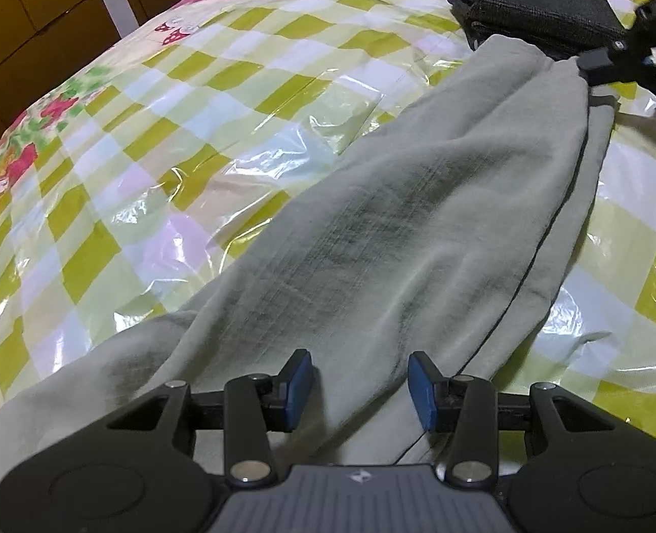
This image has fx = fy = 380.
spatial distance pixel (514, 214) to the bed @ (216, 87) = 328 mm
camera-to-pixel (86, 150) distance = 367 mm
